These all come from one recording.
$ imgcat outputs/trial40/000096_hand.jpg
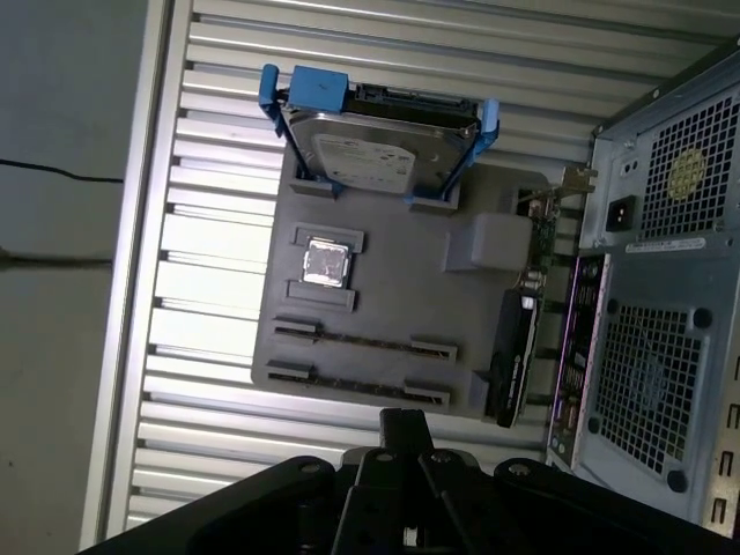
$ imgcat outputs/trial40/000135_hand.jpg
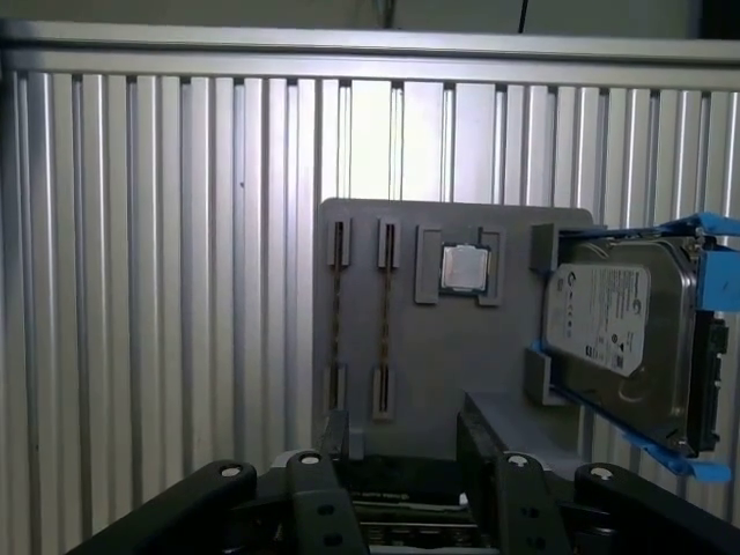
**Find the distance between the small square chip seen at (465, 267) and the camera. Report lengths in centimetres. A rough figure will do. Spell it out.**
Thirty-three centimetres

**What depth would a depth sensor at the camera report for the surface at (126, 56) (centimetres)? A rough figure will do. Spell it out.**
Thirty-three centimetres

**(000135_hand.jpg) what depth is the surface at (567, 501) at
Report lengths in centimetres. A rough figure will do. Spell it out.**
Ten centimetres

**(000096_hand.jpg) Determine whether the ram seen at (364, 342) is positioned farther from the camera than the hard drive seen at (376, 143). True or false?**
True

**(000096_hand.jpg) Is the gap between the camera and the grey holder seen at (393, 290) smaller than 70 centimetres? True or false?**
True

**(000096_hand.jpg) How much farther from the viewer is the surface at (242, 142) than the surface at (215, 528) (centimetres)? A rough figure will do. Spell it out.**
Twenty-nine centimetres

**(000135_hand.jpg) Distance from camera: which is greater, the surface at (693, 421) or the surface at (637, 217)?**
The surface at (637, 217)

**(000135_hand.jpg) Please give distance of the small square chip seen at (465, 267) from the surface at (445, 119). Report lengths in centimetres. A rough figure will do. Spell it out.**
Eleven centimetres

